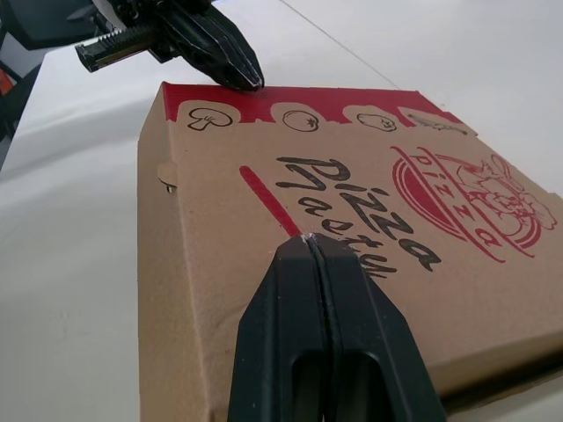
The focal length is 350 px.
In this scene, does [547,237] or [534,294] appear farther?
[547,237]

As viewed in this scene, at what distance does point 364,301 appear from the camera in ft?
0.218

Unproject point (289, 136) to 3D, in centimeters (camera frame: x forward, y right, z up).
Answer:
(16.8, 0.3, 3.7)

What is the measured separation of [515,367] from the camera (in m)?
0.113

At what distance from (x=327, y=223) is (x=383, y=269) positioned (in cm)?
2.6

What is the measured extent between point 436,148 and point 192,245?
14.5 centimetres

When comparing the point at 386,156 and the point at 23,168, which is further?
the point at 23,168

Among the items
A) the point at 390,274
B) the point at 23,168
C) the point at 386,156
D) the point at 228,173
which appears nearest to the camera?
the point at 390,274

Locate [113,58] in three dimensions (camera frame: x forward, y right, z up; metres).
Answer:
(0.201, -0.101, 0.092)

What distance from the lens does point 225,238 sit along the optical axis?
0.113m

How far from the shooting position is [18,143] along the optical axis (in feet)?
1.180

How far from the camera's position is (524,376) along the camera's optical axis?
12.3 centimetres

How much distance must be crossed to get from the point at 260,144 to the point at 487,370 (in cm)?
12.2

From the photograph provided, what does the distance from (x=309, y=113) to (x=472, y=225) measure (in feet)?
0.327

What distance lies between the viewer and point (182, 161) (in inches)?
5.58

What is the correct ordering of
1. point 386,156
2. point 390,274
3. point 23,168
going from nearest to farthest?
point 390,274, point 386,156, point 23,168

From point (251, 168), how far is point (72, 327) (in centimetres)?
15.0

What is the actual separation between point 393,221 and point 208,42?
0.468 ft

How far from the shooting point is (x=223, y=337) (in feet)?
0.287

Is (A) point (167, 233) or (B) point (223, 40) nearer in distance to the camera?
(A) point (167, 233)

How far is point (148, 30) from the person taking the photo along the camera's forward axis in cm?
20.5

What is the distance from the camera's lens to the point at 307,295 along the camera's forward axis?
0.067 meters

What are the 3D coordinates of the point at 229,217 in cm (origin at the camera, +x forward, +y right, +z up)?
(12.1, -1.9, -0.2)
